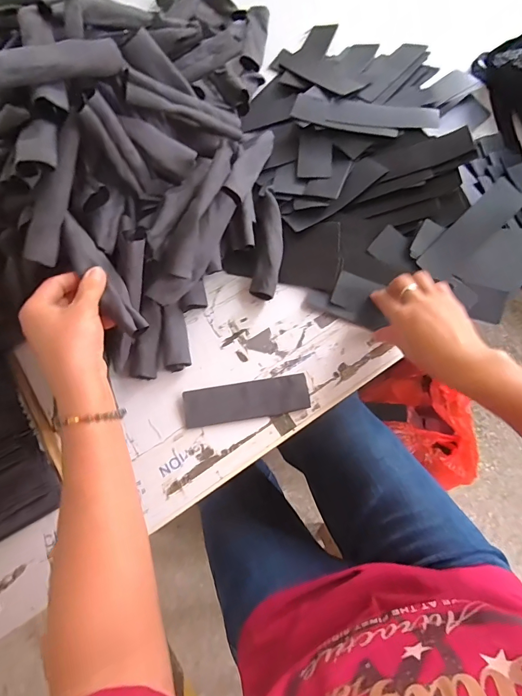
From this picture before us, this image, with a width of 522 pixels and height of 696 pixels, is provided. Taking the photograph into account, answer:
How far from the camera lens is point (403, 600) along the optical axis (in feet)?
1.190

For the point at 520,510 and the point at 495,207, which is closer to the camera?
the point at 495,207

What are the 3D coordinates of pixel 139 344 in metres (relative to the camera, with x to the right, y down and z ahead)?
(-0.145, -0.005, 0.465)

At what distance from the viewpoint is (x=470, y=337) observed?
0.398 meters

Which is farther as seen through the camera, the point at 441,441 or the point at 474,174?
the point at 441,441

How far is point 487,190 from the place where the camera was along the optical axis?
1.691ft

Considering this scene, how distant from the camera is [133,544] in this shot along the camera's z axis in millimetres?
314

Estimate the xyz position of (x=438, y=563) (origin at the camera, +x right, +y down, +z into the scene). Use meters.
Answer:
(0.205, 0.249, 0.453)

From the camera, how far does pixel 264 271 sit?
0.493 meters

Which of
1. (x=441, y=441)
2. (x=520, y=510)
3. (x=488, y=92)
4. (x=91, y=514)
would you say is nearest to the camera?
(x=91, y=514)

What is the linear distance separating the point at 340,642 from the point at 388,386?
824mm

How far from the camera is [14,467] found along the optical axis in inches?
17.01

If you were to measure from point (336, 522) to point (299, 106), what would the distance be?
1.921 feet

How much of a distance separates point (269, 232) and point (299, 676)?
0.455 metres

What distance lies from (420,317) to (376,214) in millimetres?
179

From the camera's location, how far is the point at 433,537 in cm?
46.4

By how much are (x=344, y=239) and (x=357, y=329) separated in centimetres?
12.2

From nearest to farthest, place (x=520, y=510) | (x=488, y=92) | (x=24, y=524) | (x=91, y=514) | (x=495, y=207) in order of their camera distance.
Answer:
1. (x=91, y=514)
2. (x=24, y=524)
3. (x=495, y=207)
4. (x=488, y=92)
5. (x=520, y=510)

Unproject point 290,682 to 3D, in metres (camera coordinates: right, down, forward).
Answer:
(0.024, 0.273, 0.319)

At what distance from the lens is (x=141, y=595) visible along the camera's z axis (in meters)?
0.304

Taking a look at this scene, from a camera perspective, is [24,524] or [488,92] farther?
[488,92]

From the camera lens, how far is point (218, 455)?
1.495ft

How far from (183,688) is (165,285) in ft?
3.749
